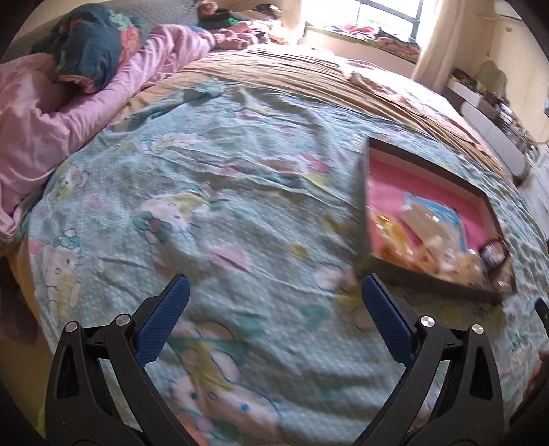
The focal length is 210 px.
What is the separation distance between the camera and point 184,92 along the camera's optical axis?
42.6cm

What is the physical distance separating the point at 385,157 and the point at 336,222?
0.181 m

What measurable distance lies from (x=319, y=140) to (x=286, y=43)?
2203mm

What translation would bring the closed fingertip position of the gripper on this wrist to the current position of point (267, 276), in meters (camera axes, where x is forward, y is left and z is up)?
(0.049, 0.005, -0.015)

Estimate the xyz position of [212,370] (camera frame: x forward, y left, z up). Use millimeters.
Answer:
(125, 46, -114)

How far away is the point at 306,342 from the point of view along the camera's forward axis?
14.5 cm

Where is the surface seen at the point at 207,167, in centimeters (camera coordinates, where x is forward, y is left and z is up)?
(27.7, 9.3, 7.2)

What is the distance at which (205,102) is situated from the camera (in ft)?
1.390

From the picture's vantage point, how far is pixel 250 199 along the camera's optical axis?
24.0 cm

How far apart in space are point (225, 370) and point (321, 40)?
2968 mm

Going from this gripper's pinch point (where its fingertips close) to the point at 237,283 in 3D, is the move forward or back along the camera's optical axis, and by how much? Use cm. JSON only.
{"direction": "forward", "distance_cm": 3.8}

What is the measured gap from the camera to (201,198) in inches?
9.43

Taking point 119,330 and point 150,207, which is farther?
point 150,207

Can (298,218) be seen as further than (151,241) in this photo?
Yes

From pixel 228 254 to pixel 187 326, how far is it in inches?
2.93

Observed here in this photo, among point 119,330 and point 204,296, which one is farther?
point 204,296

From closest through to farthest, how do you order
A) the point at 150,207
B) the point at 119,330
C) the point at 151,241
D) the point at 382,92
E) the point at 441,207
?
1. the point at 119,330
2. the point at 151,241
3. the point at 150,207
4. the point at 441,207
5. the point at 382,92

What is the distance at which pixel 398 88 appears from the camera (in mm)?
788

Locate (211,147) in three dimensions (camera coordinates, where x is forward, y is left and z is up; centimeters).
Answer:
(30.7, 9.7, 11.2)

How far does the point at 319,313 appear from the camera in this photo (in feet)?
0.537

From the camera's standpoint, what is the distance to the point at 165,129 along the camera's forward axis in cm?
33.8

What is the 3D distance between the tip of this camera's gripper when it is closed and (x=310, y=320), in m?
0.064

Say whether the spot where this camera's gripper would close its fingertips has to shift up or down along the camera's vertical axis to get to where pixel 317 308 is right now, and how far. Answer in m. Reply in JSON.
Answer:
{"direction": "down", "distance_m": 0.041}

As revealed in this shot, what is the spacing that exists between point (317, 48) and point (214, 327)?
273.9 centimetres

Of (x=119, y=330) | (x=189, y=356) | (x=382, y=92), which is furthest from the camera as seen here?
(x=382, y=92)

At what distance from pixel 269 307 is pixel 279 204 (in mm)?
116

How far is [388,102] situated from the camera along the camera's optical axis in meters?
0.553
